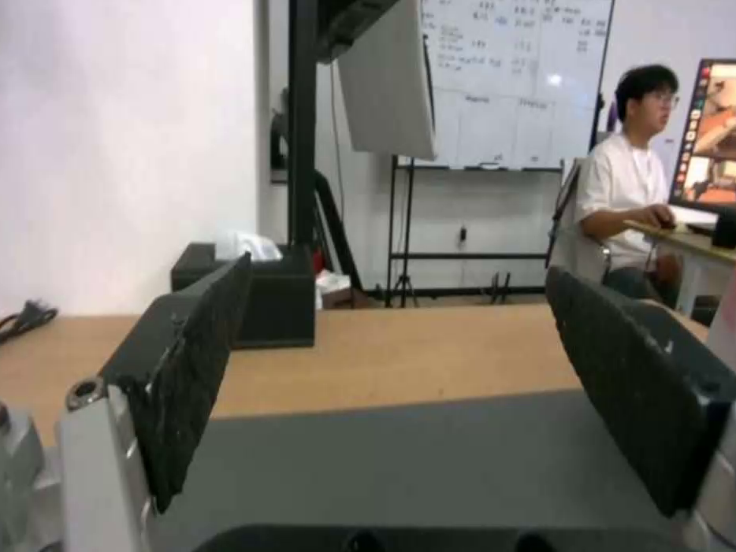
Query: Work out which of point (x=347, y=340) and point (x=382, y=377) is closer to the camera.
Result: Point (x=382, y=377)
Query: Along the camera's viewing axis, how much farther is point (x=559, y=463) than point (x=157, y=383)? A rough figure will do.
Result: 0.34 metres
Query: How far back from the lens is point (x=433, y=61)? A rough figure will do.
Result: 2.62 metres
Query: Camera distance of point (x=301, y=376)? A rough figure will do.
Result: 0.53 metres
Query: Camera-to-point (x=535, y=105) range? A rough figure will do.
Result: 2.85 metres
